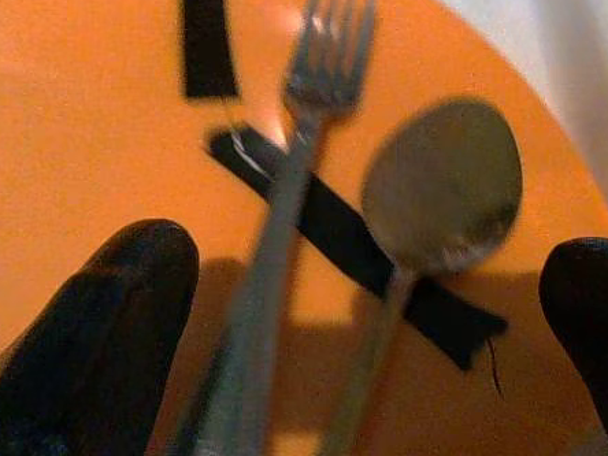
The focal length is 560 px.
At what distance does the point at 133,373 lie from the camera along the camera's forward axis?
0.077 m

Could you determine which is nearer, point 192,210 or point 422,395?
point 422,395

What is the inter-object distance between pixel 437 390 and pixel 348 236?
0.039 meters

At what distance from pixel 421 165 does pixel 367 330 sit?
0.040 meters

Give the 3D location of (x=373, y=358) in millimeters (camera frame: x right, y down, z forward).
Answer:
(14, 26, 110)

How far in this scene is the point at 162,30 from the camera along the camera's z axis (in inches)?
6.49

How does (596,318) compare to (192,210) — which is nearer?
(596,318)

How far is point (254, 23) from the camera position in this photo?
0.167 metres

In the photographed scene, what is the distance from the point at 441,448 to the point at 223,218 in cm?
6.7

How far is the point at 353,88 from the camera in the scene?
0.151 metres

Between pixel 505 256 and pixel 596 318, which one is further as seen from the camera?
pixel 505 256

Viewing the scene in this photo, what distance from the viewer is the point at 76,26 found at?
6.37 inches

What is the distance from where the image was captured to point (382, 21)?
0.552ft

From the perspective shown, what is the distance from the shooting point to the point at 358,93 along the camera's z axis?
15.0 cm

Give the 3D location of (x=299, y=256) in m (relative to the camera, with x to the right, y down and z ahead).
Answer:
(-0.001, 0.006, 0.124)

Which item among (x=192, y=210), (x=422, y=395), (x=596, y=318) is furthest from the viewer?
(x=192, y=210)

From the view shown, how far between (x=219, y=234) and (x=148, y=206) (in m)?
0.018

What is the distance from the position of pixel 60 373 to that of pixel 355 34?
13.1 cm

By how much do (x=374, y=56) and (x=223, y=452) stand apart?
4.47 inches

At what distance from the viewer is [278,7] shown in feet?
0.561

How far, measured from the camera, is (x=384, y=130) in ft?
0.469

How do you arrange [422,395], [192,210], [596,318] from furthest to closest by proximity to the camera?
[192,210], [422,395], [596,318]

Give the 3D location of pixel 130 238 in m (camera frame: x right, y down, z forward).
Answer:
(-0.028, 0.002, 0.091)
